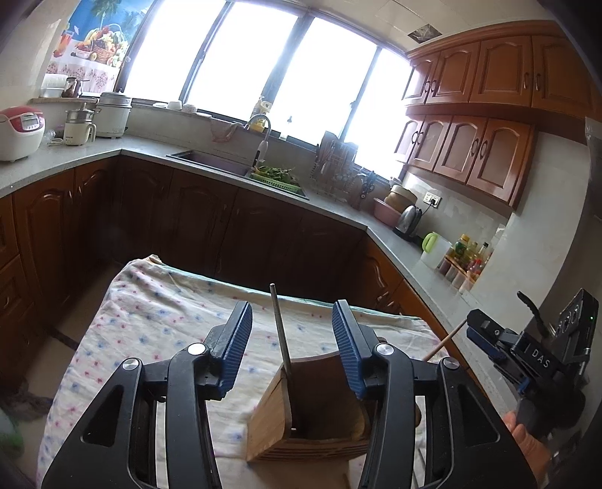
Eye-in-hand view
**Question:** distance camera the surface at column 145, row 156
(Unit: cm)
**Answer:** 95.1

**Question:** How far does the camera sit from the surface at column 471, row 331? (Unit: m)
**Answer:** 0.180

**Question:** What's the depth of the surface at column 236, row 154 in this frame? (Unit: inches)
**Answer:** 58.6

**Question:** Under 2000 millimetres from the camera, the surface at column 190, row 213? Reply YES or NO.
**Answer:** YES

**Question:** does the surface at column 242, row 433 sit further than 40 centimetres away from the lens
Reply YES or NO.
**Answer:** NO

